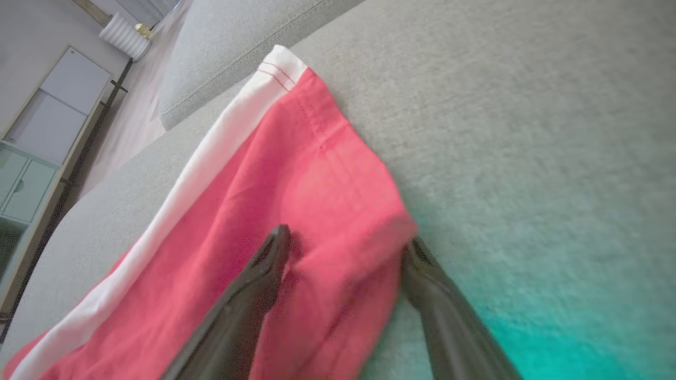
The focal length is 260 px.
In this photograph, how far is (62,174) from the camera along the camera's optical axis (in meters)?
1.710

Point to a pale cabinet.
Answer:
(30, 162)

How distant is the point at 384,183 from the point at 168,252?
124 millimetres

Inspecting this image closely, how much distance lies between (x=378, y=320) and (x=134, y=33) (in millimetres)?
3736

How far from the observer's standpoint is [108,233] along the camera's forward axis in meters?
0.243

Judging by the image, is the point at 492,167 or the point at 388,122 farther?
the point at 388,122

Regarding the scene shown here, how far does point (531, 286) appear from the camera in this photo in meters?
0.071

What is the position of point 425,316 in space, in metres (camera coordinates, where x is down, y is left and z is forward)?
(0.031, -0.025, 0.076)

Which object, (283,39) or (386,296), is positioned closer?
(386,296)

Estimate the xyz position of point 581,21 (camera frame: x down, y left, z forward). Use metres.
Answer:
(-0.073, -0.094, 0.094)

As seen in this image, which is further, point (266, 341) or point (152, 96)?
point (152, 96)

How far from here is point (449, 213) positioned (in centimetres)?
9.0

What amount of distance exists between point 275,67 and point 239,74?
29.7cm

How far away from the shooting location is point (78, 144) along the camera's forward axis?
1.856 m

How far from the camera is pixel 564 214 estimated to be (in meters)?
0.074

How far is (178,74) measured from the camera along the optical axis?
1.443 feet

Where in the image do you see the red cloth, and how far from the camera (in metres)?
(296, 174), 0.124 metres

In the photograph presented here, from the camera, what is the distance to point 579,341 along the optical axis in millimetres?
62

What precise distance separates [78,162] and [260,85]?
289.4 centimetres
